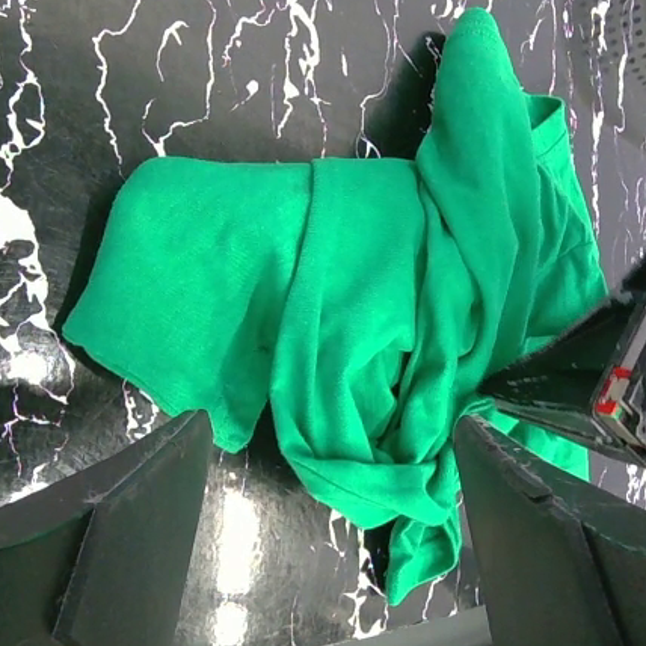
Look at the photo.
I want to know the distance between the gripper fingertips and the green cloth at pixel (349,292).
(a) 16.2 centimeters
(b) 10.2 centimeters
b
